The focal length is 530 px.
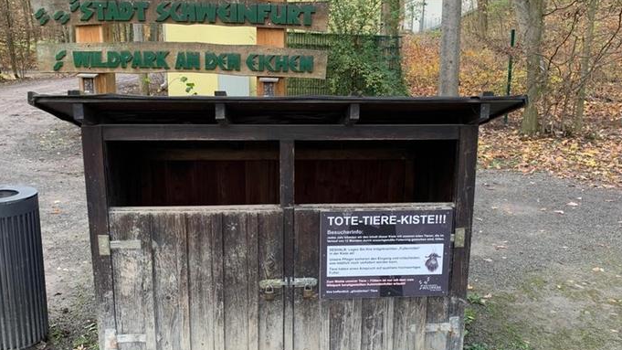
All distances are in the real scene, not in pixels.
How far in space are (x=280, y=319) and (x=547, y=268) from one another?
3.25m

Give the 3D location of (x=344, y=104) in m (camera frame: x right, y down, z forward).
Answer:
(0.20, -0.41, 3.07)

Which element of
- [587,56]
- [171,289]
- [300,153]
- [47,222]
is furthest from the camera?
[587,56]

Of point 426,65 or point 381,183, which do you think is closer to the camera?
point 381,183

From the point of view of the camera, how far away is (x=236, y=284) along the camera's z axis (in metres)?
3.38

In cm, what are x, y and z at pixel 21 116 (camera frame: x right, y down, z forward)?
(-763, -155, 1430)

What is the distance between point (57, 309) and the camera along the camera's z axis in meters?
4.52

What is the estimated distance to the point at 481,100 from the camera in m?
3.05

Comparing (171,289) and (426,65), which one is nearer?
(171,289)

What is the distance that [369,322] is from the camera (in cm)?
348

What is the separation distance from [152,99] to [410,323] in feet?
6.97

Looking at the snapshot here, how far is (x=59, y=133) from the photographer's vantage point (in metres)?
12.4

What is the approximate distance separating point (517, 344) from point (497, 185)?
15.7 feet

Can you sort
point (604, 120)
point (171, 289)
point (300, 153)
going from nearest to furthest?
point (171, 289) → point (300, 153) → point (604, 120)

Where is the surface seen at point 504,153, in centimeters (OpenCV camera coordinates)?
(378, -43, 1031)

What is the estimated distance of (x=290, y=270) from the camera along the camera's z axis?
3374mm

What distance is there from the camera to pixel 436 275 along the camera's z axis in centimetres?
343

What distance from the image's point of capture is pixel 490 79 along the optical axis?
48.1ft

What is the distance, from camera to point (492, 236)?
6.31 metres

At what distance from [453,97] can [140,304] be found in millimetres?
2265

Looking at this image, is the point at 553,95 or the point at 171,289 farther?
the point at 553,95

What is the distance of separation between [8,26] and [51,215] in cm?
2146

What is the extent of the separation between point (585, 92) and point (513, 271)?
7576 millimetres
